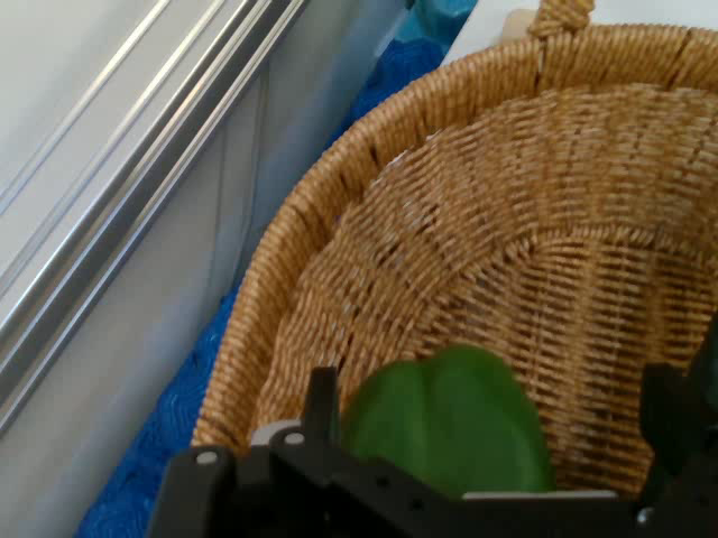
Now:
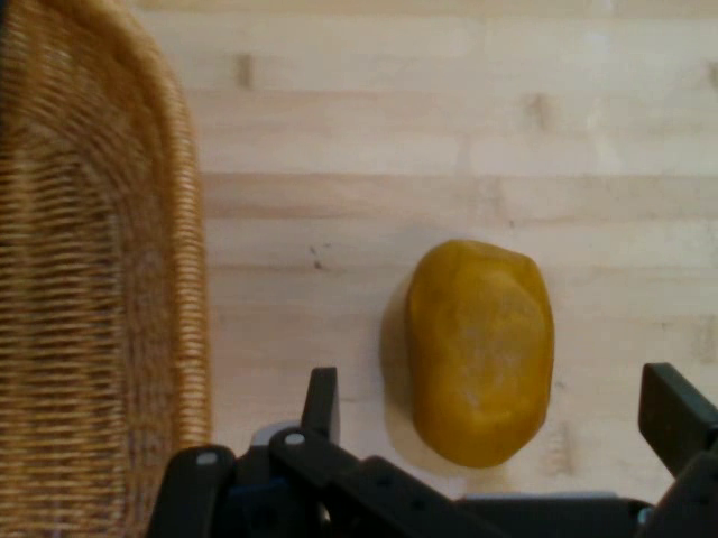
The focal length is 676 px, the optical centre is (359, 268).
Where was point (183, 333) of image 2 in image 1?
out of view
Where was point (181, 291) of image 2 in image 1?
out of view
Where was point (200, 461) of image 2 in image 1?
on the gripper
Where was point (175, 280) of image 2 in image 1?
out of view
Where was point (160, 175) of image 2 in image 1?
out of view
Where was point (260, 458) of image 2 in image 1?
on the gripper
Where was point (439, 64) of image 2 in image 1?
out of view
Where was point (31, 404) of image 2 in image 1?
out of view
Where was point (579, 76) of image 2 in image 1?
out of view
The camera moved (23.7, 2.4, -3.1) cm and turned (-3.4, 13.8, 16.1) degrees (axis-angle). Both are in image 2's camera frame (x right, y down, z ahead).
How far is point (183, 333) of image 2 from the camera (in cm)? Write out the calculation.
Same point in image 1: out of view, so can't triangulate
Depth by eye ≈ 22.6 cm
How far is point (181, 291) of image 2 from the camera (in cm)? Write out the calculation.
Same point in image 1: out of view, so can't triangulate
Depth by eye ≈ 23.2 cm
